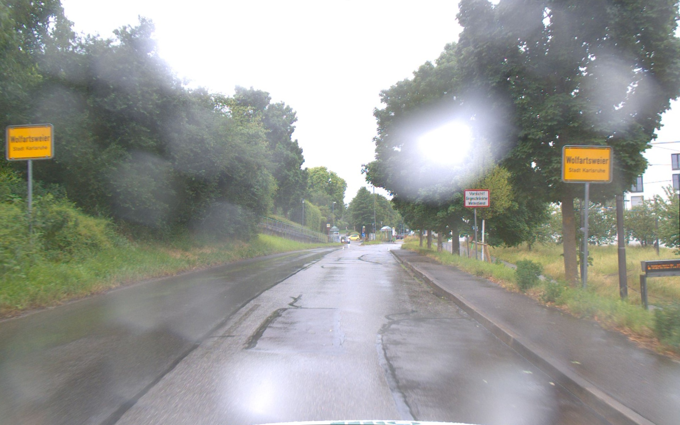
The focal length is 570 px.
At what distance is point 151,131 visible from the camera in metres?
18.5

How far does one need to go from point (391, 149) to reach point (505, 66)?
20656 millimetres

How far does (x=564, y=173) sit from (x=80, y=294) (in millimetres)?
9234

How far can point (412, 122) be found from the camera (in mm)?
31367

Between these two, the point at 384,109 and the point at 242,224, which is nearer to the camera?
the point at 242,224

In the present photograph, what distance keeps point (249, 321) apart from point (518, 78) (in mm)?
7851

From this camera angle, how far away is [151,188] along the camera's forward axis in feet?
54.2

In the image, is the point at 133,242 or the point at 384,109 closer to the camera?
the point at 133,242

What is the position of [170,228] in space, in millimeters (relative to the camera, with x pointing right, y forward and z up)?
(-6027, 19683, -632)

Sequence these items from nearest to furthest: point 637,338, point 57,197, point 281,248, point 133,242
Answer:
point 637,338
point 57,197
point 133,242
point 281,248

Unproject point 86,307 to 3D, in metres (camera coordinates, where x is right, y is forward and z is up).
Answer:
(-5.19, 11.46, -1.89)

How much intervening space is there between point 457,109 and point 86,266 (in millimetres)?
22232

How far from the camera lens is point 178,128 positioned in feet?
59.1

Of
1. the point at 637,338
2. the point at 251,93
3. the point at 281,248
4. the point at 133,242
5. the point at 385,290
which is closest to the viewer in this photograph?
the point at 637,338

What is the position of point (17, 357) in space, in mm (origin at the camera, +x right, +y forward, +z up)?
(-5242, 9135, -2256)

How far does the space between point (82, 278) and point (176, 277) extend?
4138 millimetres

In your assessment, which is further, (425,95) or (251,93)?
(251,93)

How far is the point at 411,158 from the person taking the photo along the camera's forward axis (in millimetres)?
29895

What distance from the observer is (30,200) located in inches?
555

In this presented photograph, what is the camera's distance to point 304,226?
72.7m

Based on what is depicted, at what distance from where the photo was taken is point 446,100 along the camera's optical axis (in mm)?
29917

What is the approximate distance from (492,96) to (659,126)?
413cm

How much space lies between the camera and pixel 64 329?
34.1 feet
